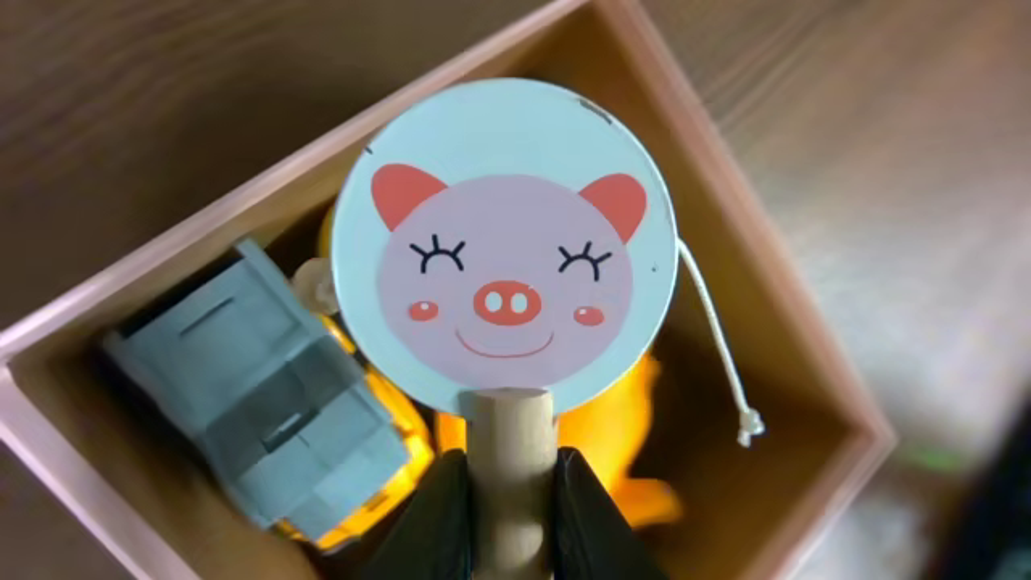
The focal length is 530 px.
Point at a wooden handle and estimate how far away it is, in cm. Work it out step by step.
Pixel: (513, 437)
Endpoints: (472, 484), (551, 484)
Apparent size = 551 - 472 = 79 px
Real size: about 1.2 cm
Depth = focal length * real size / apparent size = 530 * 1.2 / 79 = 8.1 cm
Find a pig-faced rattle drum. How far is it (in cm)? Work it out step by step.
Pixel: (509, 247)
Endpoints: (369, 360), (676, 235)
Apparent size = sqrt((676 - 369)^2 + (360 - 235)^2) = 331 px
Real size: about 4.7 cm
Depth = focal length * real size / apparent size = 530 * 4.7 / 331 = 7.5 cm
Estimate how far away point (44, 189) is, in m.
0.188
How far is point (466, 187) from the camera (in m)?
0.069
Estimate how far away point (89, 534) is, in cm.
18.6
